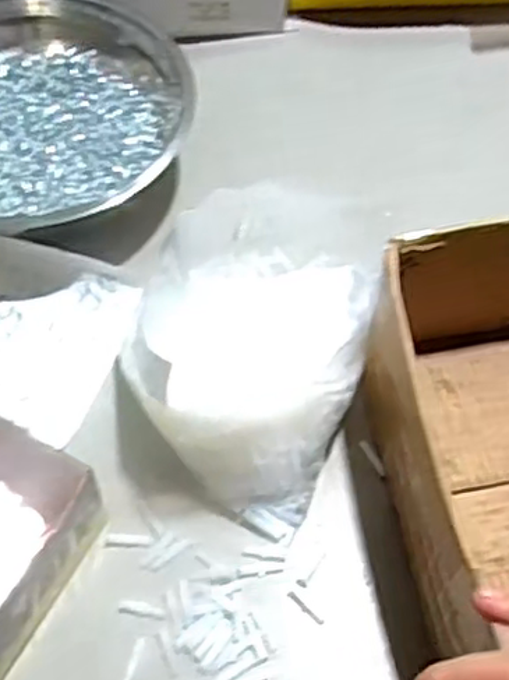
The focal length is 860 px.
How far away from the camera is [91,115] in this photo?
0.745 metres

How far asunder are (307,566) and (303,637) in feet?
0.153

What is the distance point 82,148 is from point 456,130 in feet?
1.047

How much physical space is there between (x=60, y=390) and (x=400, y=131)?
37.0 cm

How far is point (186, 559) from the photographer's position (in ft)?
1.800

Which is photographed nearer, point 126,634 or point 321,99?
point 126,634

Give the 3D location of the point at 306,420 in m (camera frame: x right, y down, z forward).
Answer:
(0.033, 0.051, 0.538)

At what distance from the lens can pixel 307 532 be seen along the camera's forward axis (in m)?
0.557

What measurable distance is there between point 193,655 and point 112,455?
0.151m

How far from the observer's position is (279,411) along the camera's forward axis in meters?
0.533

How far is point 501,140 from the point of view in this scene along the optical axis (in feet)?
2.511

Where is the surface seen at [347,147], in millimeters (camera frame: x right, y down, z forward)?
(80, -162, 753)

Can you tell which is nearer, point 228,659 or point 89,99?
point 228,659

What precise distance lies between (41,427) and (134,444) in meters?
0.073

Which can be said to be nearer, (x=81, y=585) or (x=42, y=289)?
(x=81, y=585)

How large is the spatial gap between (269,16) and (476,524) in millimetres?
507

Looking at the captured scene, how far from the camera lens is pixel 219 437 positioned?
0.533m

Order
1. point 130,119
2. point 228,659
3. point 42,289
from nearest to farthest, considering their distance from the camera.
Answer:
point 228,659 → point 42,289 → point 130,119

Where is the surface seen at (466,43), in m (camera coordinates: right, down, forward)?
(0.198, -0.272, 0.823)

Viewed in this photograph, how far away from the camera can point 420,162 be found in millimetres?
751

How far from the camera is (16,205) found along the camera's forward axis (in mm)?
676

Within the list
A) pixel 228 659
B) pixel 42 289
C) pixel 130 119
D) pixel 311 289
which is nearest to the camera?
pixel 228 659

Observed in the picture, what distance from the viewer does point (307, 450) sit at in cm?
54.5
